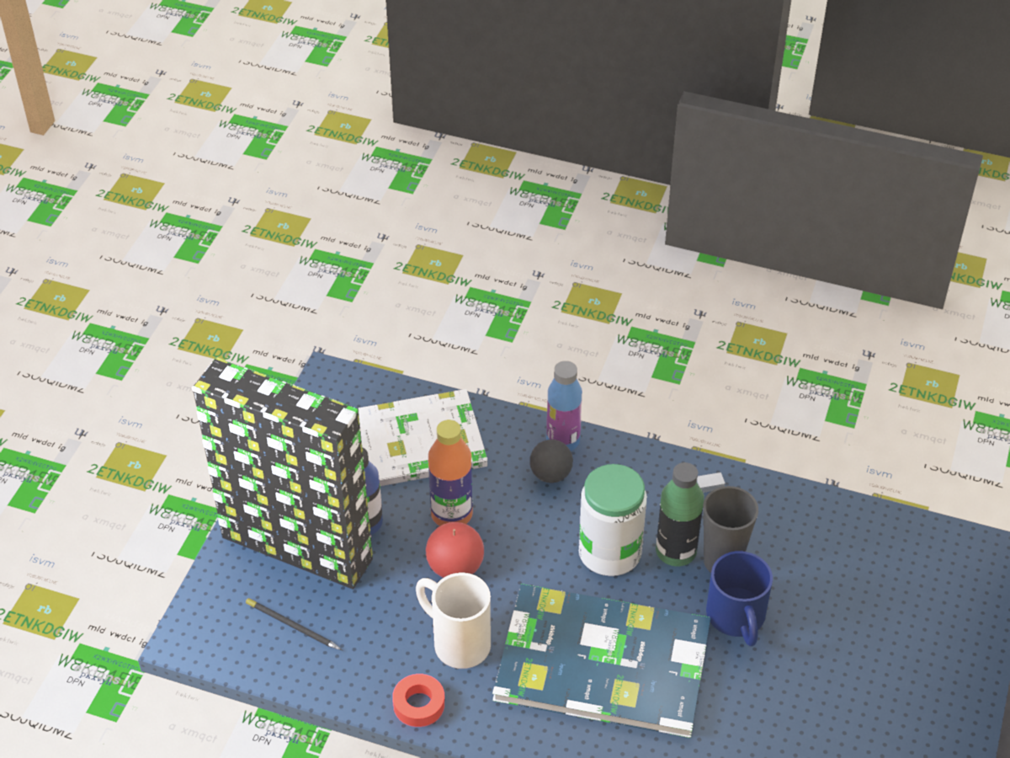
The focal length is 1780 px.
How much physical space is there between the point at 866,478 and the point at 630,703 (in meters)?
1.197

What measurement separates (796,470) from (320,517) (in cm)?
127.9

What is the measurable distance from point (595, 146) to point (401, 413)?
55.68 inches

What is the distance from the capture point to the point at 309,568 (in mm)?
2225

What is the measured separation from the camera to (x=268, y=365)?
3.342 metres

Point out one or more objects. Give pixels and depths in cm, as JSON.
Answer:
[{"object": "cup", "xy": [727, 522], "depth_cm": 222.3}, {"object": "ball", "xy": [551, 461], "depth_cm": 228.8}]

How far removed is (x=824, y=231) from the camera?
3.388m

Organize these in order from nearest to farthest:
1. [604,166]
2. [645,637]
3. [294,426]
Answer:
[294,426] → [645,637] → [604,166]

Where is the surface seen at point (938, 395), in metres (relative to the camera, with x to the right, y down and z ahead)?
(0.804, 0.030, 3.290)

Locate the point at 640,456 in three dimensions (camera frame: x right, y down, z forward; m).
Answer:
(0.180, 0.102, 2.359)

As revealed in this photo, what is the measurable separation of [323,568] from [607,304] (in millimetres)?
1362

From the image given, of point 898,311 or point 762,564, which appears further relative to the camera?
point 898,311

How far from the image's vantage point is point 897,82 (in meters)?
3.687

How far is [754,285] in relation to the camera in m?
3.481

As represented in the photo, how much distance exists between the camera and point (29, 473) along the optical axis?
10.391ft

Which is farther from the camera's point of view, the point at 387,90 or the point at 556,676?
the point at 387,90

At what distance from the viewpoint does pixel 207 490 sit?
3141mm

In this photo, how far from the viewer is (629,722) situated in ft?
6.830
